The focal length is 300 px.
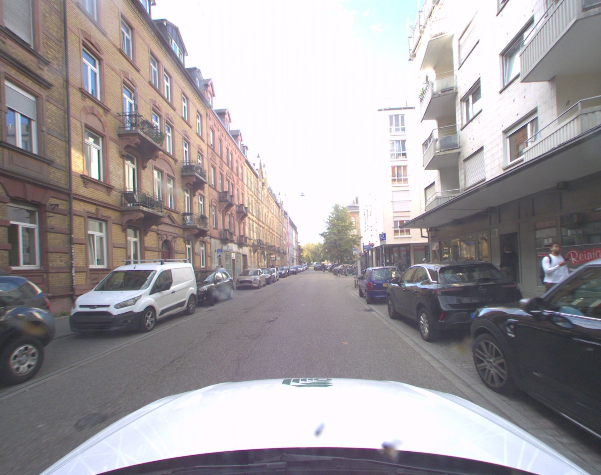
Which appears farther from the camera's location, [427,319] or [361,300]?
[361,300]

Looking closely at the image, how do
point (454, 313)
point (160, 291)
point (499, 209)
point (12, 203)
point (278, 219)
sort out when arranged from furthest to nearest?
point (278, 219), point (499, 209), point (12, 203), point (160, 291), point (454, 313)

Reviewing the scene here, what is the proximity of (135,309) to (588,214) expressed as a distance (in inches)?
567

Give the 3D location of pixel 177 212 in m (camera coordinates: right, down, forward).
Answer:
(-8.03, -1.57, 19.96)

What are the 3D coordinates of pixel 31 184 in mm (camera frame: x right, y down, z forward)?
(-8716, -1646, 10053)

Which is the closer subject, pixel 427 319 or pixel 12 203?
pixel 427 319

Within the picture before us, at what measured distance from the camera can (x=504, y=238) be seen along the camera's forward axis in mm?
11984

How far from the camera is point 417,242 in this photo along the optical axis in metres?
32.5

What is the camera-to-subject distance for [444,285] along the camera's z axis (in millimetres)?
5455

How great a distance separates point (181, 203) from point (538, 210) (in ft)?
63.5

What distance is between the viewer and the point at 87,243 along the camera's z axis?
12.2 meters

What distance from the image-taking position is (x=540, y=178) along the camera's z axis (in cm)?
852

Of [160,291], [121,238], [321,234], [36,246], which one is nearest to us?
[160,291]

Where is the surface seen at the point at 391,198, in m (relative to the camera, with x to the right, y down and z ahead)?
(9.88, -4.05, 33.18)

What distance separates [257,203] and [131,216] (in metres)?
33.7

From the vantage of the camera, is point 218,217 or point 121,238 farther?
point 218,217

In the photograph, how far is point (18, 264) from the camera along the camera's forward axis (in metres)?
11.1

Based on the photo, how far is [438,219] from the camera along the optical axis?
15915 millimetres

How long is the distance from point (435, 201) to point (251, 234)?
30.1 m

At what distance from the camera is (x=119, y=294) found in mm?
7443

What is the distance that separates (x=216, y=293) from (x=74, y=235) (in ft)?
18.6

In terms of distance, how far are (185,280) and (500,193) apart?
11.0m

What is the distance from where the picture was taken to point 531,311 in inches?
107
